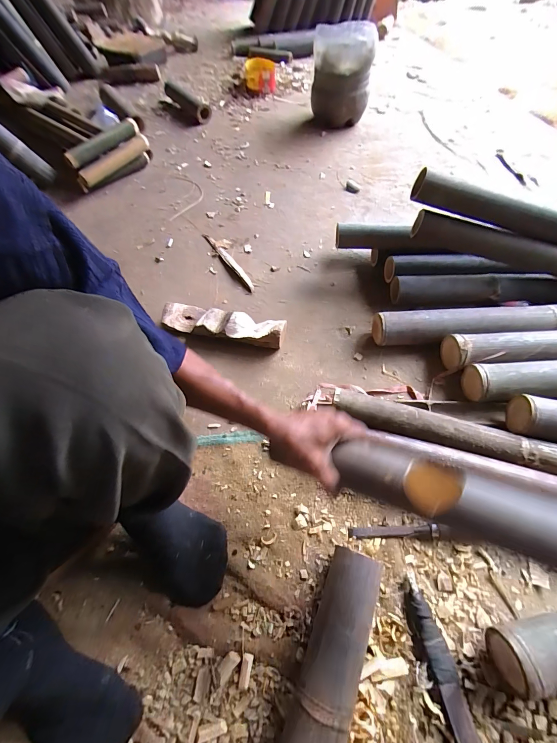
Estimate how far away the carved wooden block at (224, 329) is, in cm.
77.3
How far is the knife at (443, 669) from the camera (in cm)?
43.0
